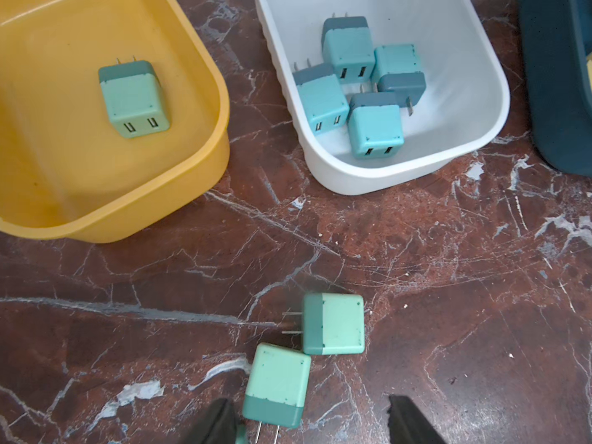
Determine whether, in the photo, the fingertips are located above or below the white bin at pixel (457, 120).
In the photo, the fingertips are below the white bin at pixel (457, 120).
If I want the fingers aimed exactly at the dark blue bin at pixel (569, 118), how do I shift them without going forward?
Pointing the fingers straight at the dark blue bin at pixel (569, 118) calls for a shift of 216 millimetres right and 74 millimetres up.
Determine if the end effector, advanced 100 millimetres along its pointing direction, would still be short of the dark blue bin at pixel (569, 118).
yes
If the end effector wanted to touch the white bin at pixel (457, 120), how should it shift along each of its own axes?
The TCP reaches the white bin at pixel (457, 120) after a tool-frame translation of 130 millimetres right, 72 millimetres up and 211 millimetres forward.
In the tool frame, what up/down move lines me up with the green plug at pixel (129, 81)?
The up/down move of the end effector in its own frame that lines it up with the green plug at pixel (129, 81) is 99 millimetres up.
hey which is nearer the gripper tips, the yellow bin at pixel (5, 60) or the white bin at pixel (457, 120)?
Between the white bin at pixel (457, 120) and the yellow bin at pixel (5, 60), the end-of-arm tool is nearest to the white bin.
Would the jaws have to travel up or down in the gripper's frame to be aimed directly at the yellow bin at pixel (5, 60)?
For pointing at the yellow bin at pixel (5, 60), the required vertical shift in the gripper's own frame is up.
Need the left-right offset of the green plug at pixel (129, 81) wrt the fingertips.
Relative to the jaws, the side-to-side position of the green plug at pixel (129, 81) is 144 millimetres left.
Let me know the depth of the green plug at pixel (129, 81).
From the viewpoint of this photo, the green plug at pixel (129, 81) is 223 millimetres away.
